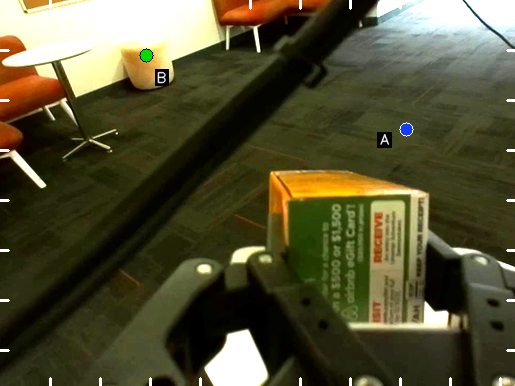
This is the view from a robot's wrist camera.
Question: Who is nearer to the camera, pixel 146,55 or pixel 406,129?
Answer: Pixel 406,129.

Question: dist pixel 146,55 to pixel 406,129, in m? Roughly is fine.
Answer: 2.8 m.

